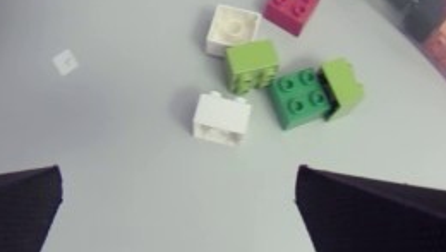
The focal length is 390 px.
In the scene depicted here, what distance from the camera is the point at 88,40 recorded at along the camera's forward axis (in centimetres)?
27.8

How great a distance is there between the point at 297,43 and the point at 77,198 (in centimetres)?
19.3

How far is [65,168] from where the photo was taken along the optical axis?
24.7 centimetres

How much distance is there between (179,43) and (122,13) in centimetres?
5.3

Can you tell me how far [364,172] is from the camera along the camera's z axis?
260 millimetres

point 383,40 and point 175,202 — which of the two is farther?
point 383,40

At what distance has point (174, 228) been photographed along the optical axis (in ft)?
0.790

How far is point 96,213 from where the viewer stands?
0.240 m

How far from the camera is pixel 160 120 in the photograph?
0.262 meters

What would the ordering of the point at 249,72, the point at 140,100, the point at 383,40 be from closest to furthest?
the point at 249,72 < the point at 140,100 < the point at 383,40

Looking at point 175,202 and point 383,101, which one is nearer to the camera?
point 175,202

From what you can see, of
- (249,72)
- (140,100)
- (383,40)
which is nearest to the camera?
(249,72)

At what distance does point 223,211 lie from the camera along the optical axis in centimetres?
24.6

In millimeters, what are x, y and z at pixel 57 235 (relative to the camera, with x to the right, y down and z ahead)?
(-106, 75, 233)

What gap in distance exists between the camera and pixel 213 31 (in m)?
0.266

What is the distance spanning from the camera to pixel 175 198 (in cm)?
24.7

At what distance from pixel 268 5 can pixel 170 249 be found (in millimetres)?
184

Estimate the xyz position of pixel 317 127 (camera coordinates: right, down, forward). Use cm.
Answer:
(6.7, 0.2, 26.8)

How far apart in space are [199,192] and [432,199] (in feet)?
0.644

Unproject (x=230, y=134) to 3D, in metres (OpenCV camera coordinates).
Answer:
(0.005, 0.006, 0.262)

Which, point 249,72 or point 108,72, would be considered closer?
point 249,72

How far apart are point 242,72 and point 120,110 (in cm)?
8.8

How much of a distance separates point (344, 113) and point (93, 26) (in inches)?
7.77
